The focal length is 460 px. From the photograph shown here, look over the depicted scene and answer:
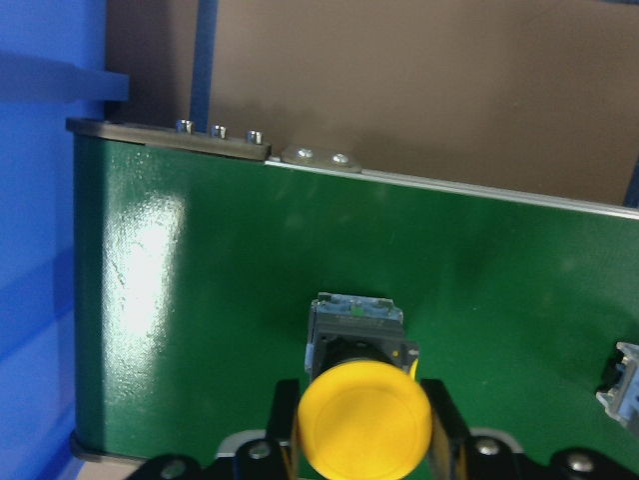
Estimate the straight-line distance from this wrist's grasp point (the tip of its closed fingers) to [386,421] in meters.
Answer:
0.024

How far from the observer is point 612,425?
0.715ft

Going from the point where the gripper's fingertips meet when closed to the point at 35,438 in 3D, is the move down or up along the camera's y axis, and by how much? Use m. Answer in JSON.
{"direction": "down", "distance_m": 0.027}

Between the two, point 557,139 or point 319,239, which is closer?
point 319,239

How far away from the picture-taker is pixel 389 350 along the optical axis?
0.166 metres

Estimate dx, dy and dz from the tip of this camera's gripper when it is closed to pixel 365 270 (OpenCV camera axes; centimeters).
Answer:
(0.6, -4.5, 3.6)

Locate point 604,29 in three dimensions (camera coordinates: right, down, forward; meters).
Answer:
(0.146, -0.109, 0.237)

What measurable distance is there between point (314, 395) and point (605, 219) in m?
0.140

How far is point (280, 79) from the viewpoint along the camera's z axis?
0.801 feet

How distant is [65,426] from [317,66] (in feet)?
0.714

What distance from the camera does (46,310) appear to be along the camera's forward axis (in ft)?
0.644

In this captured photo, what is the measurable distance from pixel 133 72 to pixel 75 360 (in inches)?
5.77

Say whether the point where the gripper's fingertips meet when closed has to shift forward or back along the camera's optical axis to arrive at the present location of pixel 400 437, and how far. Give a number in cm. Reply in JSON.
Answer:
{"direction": "back", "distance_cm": 2.3}

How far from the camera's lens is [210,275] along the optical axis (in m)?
0.197

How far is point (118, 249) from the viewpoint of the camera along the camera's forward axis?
0.193 meters

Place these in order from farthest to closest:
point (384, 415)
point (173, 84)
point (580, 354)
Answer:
1. point (173, 84)
2. point (580, 354)
3. point (384, 415)

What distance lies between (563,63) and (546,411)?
17.6 cm

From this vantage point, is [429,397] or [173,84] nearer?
[429,397]

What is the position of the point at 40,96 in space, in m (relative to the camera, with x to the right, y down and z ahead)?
(-0.105, -0.054, 0.171)

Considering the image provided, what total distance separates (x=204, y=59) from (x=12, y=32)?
0.327 ft

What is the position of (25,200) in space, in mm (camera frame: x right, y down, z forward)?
(-111, -15, 173)

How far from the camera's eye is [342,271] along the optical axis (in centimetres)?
19.6

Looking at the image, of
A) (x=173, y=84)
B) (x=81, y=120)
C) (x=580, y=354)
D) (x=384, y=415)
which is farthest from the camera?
(x=173, y=84)

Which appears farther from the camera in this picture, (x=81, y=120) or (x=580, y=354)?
(x=580, y=354)

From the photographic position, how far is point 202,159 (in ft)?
0.602

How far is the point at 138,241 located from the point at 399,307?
114 mm

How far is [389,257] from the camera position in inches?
7.66
